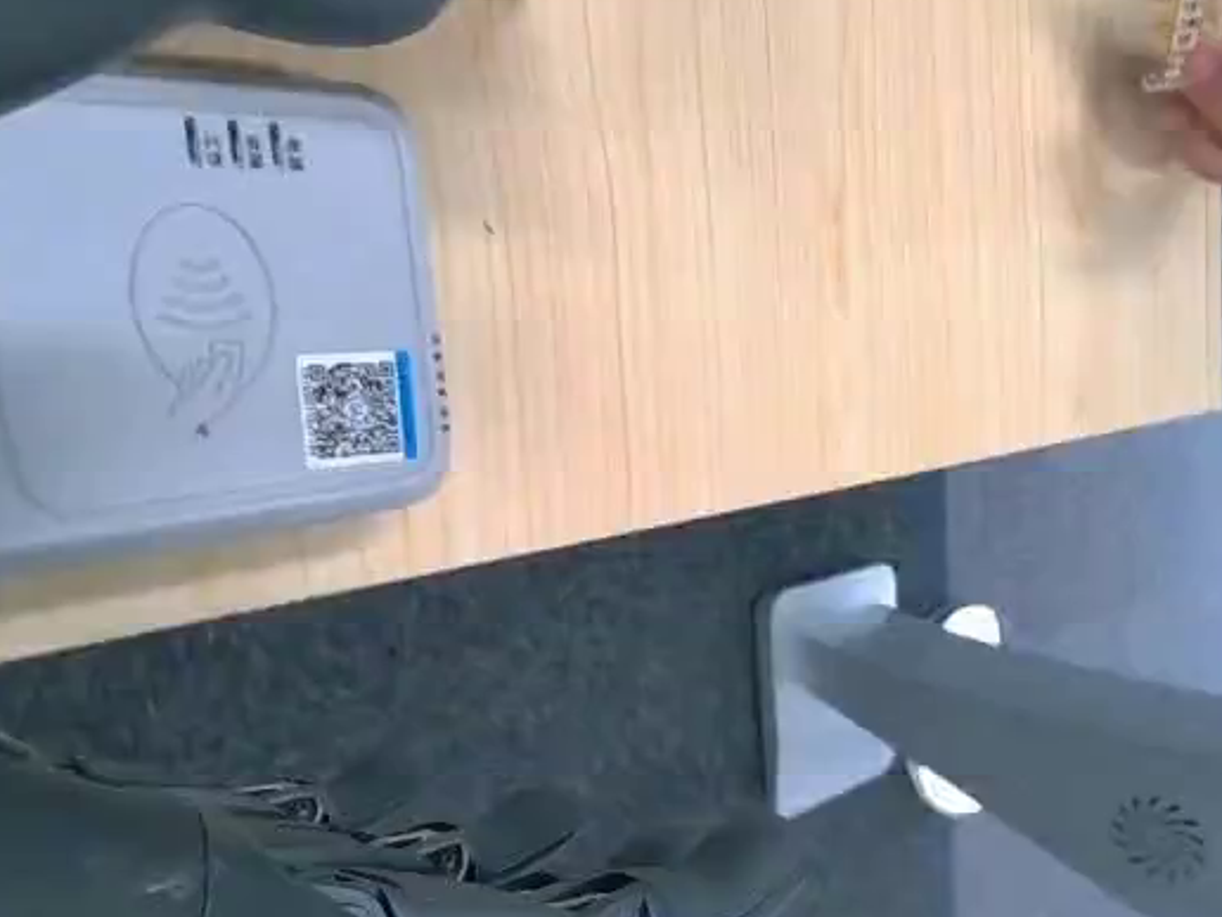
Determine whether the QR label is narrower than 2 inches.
yes
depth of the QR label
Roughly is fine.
~8 inches
